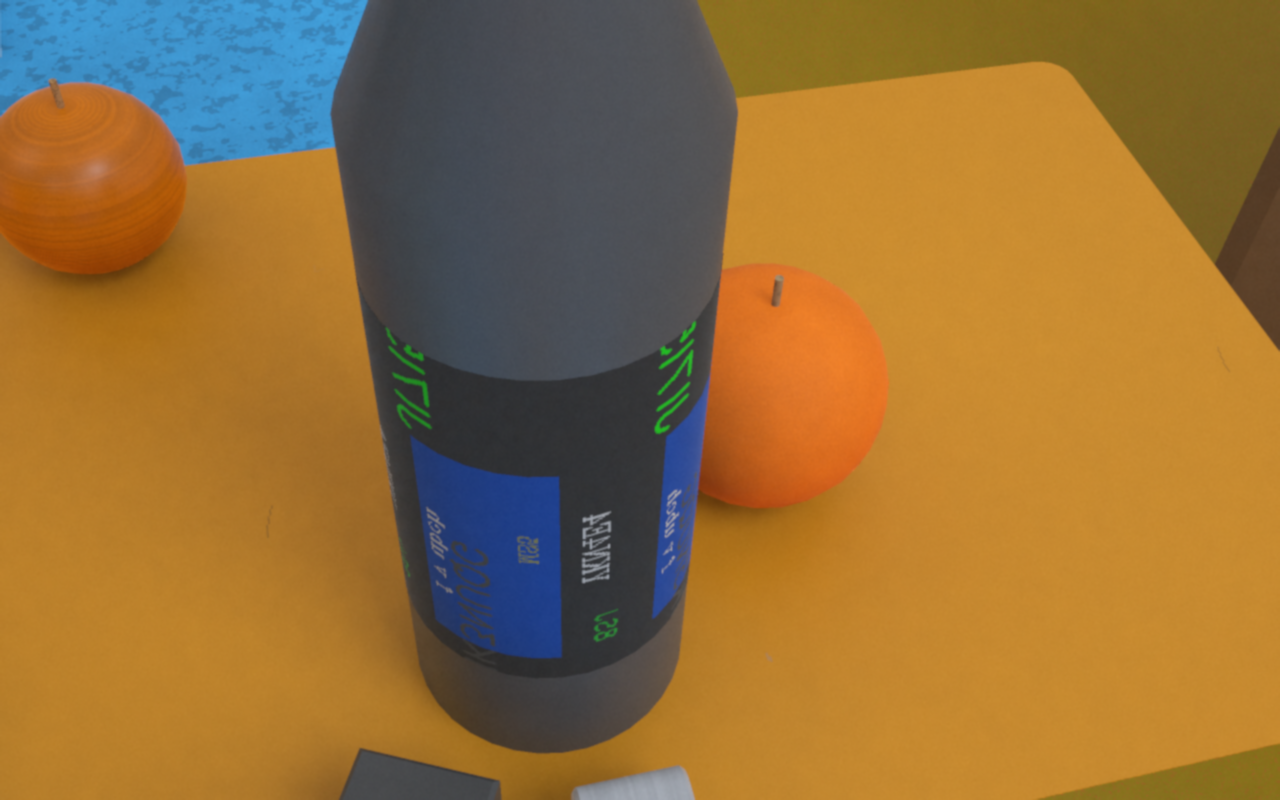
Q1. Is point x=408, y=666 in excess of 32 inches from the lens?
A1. no

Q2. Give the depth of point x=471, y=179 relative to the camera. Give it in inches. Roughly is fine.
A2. 9

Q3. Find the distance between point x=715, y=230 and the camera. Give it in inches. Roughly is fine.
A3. 10

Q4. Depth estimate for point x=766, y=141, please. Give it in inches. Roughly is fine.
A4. 22

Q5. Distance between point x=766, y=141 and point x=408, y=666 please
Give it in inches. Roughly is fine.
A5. 11

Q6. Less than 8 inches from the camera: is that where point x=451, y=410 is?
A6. no

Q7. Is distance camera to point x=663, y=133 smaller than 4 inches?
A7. no

